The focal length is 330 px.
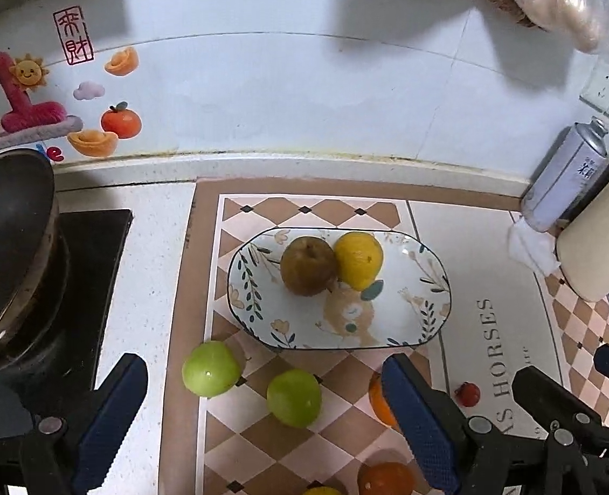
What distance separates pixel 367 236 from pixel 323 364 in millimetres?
155

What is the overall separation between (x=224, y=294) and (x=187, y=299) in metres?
0.046

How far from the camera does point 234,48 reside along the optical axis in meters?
0.333

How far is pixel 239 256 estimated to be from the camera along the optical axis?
39.4 centimetres

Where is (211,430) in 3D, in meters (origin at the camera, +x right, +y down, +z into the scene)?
(-0.094, 0.194, 0.303)

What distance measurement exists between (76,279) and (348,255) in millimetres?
358

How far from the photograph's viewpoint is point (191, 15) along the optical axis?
0.939 feet

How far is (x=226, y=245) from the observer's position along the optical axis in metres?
0.432

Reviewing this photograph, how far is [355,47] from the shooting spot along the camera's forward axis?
1.127 feet

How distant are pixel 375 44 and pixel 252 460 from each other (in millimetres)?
488

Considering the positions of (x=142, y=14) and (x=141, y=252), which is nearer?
(x=142, y=14)

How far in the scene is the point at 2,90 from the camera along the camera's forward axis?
285 mm

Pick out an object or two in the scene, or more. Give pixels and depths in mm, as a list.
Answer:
- brown pear (308, 266): 357 mm
- yellow lemon (359, 259): 368 mm
- oval patterned plate (416, 323): 386 mm

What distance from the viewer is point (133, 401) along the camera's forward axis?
91 mm

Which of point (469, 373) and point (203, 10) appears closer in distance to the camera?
point (203, 10)

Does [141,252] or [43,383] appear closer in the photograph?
[43,383]

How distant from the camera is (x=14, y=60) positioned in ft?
0.841

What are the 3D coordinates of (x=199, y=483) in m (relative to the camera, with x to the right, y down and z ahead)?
(-0.102, 0.245, 0.267)
